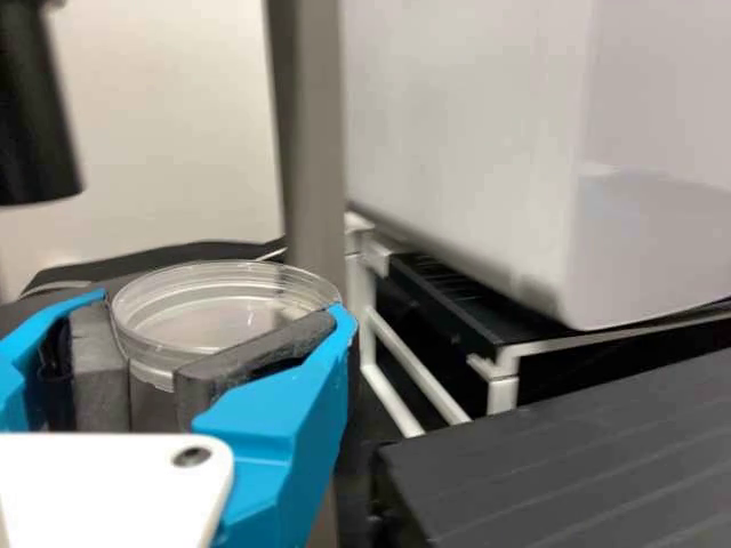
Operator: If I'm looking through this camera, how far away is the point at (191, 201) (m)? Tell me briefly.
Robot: The point at (191, 201) appears at a camera distance of 0.762 m.
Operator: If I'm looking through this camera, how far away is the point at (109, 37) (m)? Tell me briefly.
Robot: The point at (109, 37) appears at a camera distance of 0.670 m.
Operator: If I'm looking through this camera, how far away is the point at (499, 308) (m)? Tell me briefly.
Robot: The point at (499, 308) appears at a camera distance of 0.317 m.
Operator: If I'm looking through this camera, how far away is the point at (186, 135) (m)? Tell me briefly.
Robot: The point at (186, 135) appears at a camera distance of 0.734 m.
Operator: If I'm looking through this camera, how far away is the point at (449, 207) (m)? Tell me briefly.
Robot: The point at (449, 207) appears at a camera distance of 0.321 m.
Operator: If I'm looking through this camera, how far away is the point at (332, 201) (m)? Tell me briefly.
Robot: The point at (332, 201) appears at a camera distance of 0.256 m.
